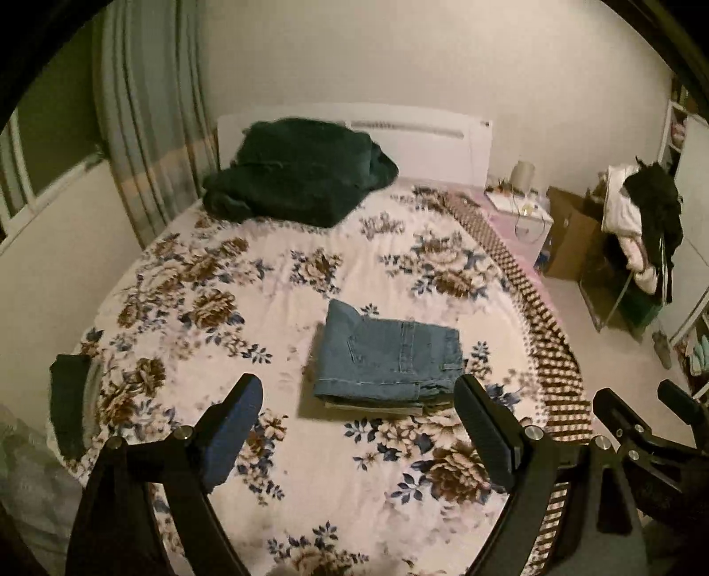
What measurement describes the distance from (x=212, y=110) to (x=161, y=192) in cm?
73.1

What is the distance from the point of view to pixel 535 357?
1.994ft

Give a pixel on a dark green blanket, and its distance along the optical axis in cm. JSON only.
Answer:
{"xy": [297, 177], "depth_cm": 106.0}

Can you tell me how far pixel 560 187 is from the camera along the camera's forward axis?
151.5 centimetres

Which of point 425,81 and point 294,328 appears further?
point 425,81

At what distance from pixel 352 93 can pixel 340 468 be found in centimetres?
176.6

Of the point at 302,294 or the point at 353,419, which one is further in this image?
the point at 302,294

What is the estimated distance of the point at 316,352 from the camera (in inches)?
25.27

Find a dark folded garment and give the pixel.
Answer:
(71, 398)

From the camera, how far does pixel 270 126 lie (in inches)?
44.90

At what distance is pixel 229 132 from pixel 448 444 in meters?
2.004

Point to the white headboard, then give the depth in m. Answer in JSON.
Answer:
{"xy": [421, 137], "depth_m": 1.380}

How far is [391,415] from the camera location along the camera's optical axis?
53.4 cm

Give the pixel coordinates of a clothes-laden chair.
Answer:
(642, 221)

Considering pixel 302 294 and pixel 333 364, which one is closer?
pixel 333 364

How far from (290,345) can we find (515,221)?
146.7 centimetres

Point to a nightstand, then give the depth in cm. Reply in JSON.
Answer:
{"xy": [523, 212], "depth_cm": 137.2}

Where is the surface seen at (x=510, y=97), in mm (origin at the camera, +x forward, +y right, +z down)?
(1144, 952, -1286)

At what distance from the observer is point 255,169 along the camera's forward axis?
1070 mm

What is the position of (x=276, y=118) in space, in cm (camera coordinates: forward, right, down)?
(136.2, -52.1, -114.5)

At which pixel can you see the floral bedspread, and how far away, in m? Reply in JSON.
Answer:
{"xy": [265, 275], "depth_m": 0.833}

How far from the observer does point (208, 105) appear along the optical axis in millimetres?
1255

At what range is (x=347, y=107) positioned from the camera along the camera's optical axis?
1304mm
